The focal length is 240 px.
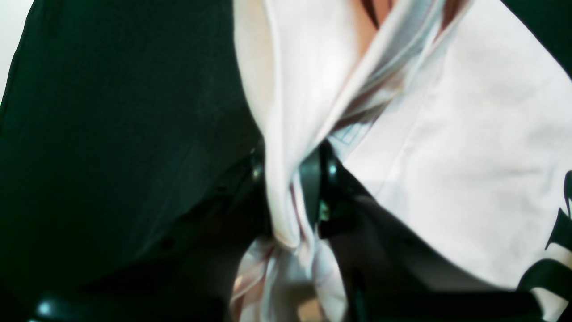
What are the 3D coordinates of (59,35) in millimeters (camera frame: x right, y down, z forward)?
(-202, -112, 207)

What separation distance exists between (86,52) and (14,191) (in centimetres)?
15.9

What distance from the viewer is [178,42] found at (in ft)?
0.602

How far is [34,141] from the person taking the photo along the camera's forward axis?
0.727ft

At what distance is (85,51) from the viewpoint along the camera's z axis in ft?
0.663

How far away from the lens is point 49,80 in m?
0.213

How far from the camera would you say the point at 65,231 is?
0.219 m

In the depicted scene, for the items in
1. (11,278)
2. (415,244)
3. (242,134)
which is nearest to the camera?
(415,244)

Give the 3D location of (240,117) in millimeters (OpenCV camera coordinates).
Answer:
(-37, -33, 176)

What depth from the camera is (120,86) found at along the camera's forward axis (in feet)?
0.645

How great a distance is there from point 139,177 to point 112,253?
0.073 m

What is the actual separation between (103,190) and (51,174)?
0.062 meters

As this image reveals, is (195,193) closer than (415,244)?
No

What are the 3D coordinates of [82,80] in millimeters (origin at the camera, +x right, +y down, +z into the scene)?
(-177, -71, 204)

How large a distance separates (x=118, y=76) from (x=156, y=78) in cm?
3.6

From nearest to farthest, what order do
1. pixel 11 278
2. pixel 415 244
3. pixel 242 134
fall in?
pixel 415 244 → pixel 242 134 → pixel 11 278

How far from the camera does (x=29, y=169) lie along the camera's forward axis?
22.5 cm

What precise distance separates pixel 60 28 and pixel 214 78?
6.17 inches

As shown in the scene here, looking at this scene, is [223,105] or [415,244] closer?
[415,244]

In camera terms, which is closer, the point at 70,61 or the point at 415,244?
the point at 415,244

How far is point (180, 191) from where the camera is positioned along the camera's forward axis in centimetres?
19.1

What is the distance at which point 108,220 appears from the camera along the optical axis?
20.7 cm

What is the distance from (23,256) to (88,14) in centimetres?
24.0
